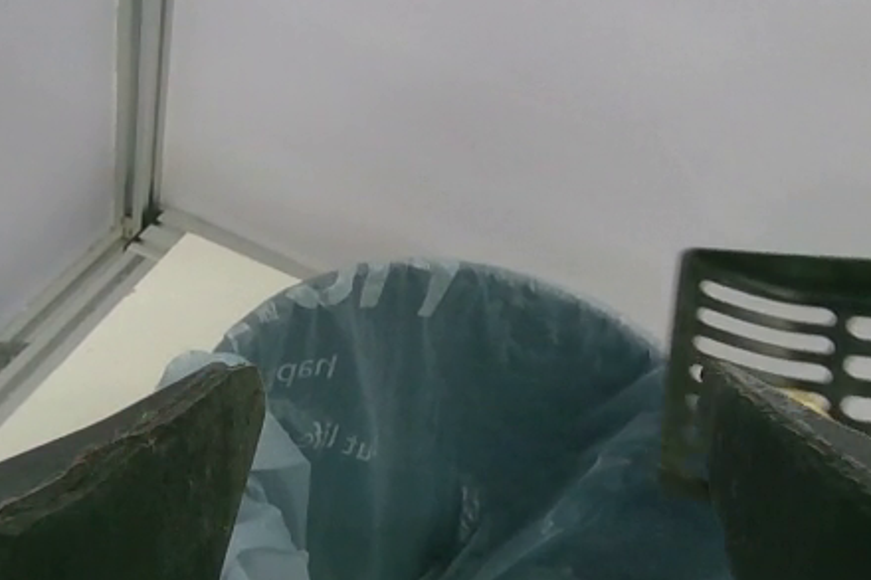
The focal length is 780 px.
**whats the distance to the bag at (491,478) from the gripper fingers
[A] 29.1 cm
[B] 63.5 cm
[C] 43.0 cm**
A

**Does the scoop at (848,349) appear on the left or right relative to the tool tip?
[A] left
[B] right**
B

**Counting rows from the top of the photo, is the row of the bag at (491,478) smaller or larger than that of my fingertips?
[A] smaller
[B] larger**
B

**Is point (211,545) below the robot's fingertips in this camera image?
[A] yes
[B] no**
A

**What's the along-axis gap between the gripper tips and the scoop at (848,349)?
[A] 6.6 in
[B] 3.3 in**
B

